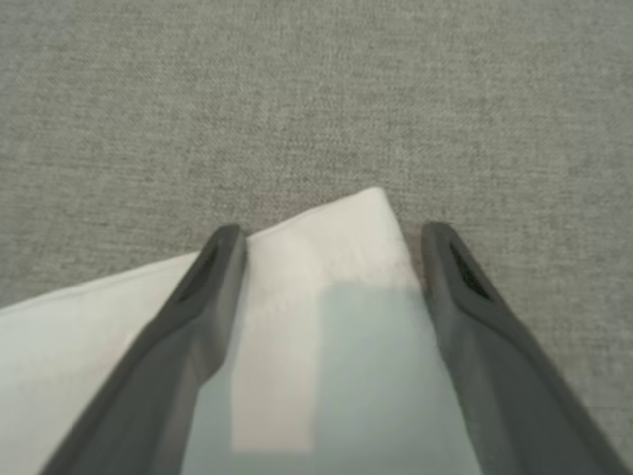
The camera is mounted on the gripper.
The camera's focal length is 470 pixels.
[INFO] the spot at pixel x=568, y=28 depth (from camera): 0.112 m
[INFO] the spot at pixel x=22, y=245 depth from viewpoint: 0.100 m
[INFO] range to the spot at pixel x=570, y=9: 0.114 m
[INFO] the spot at pixel x=429, y=182–the spot at pixel x=131, y=161 distance: 0.067 m
[INFO] the spot at pixel x=350, y=88 depth: 0.109 m
[INFO] camera-to-spot at pixel x=429, y=182 distance: 0.100 m
[INFO] depth reading for the spot at pixel x=131, y=161: 0.106 m
